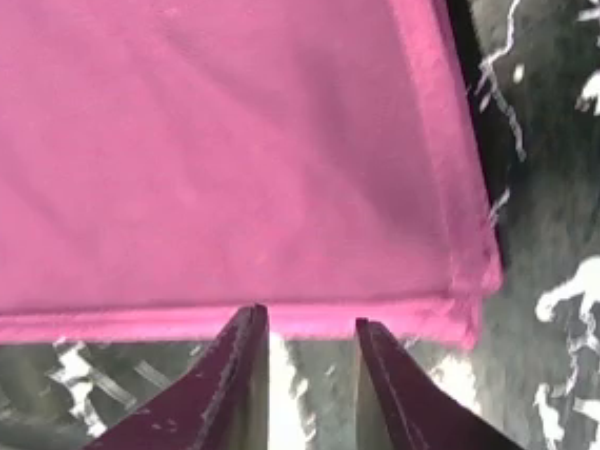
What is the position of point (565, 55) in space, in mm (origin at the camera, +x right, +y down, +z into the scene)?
(48, -31, 148)

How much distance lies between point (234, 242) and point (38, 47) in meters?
0.07

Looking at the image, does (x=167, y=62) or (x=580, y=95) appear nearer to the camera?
(x=580, y=95)

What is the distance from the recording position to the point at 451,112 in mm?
159

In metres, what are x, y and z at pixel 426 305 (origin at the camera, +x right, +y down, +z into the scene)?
(0.027, 0.018, 0.179)

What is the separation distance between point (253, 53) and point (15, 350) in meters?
0.15

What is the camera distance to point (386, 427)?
10.8cm

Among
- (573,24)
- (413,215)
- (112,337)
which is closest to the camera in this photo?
(573,24)

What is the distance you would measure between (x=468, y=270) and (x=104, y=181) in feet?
0.31

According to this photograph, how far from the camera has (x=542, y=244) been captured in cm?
16.9

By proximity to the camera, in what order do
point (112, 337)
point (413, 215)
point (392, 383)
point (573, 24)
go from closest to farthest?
point (392, 383) → point (573, 24) → point (413, 215) → point (112, 337)

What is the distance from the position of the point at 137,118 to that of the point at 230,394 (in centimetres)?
10.1

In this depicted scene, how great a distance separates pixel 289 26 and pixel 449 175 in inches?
1.74

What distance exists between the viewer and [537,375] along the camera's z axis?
18.5 centimetres

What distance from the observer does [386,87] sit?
0.16 meters

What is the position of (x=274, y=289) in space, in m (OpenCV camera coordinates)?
(-0.006, 0.015, 0.199)

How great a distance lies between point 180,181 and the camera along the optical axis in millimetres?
199

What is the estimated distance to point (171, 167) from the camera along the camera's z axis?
198 mm

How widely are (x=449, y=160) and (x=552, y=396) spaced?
0.06m

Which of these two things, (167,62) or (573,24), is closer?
(573,24)

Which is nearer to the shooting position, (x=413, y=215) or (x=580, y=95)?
(x=580, y=95)

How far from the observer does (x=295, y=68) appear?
17.1cm

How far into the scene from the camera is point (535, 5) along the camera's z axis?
0.479ft
